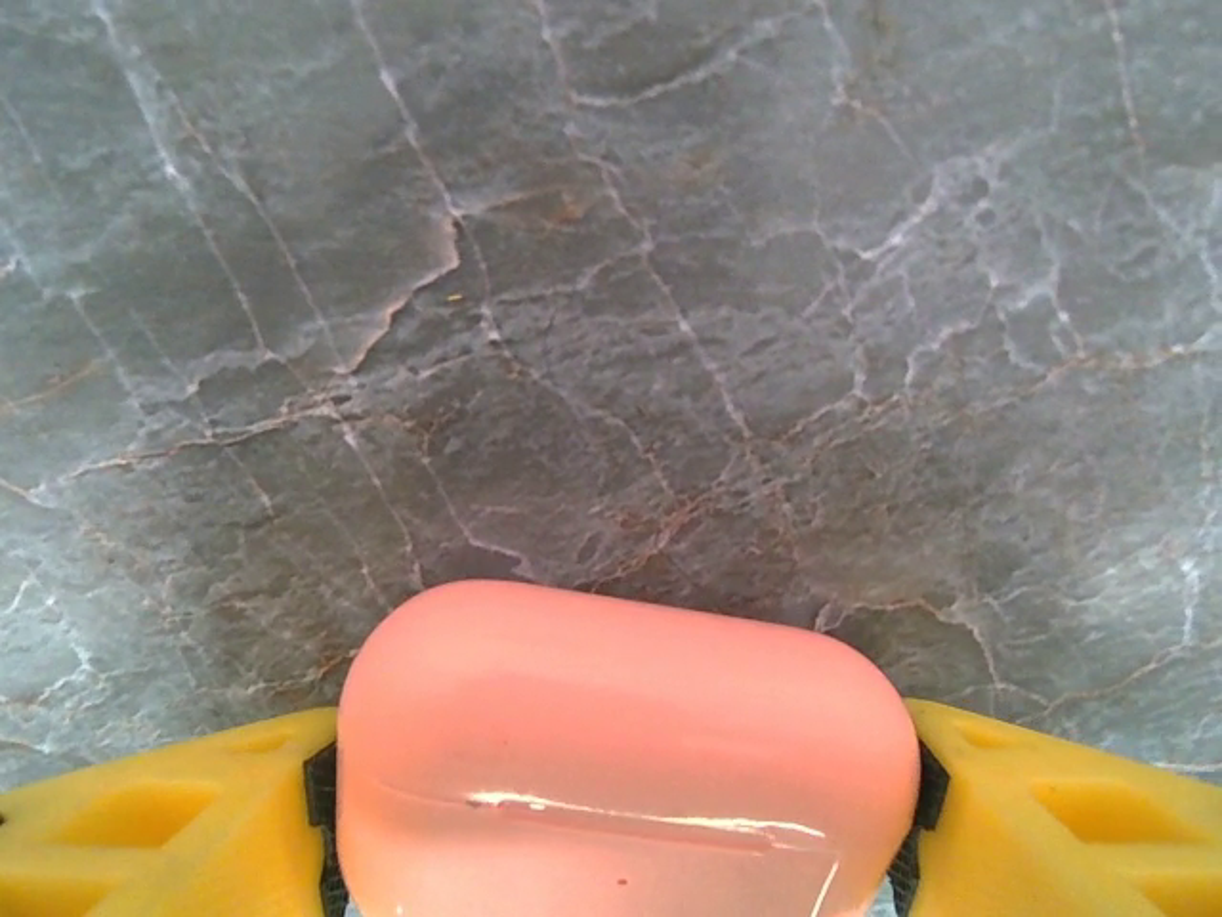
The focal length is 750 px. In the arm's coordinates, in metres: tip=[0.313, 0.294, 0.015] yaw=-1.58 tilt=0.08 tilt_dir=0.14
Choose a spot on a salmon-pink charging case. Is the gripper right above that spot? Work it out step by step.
Salmon-pink charging case: at (558, 753)
Going straight down, the gripper lands at: (621, 733)
Error right in the picture ~ -0.006 m
Error up in the picture ~ 0.015 m, ignoring height (the point only appears below the landing spot because of the viewpoint)
Picture right, in the arm's axes = (cos(yaw), sin(yaw)) = (cos(-1.58), sin(-1.58)) = (-0.009, -1.000)
Picture up, in the arm's axes = (-sin(yaw), cos(yaw)) = (1.000, -0.009)
Move = error right * picture right + error up * picture up = -0.006 * (-0.009, -1.000) + 0.015 * (1.000, -0.009) = (0.015, 0.006) m
Goal = tip + move = (0.313, 0.294) + (0.015, 0.006) = (0.328, 0.300) m
Distance to move = sqrt(0.015**2 + 0.006**2) = 0.016 m
Lined up (within 0.02 m)? 0.016 < 0.02, so yes
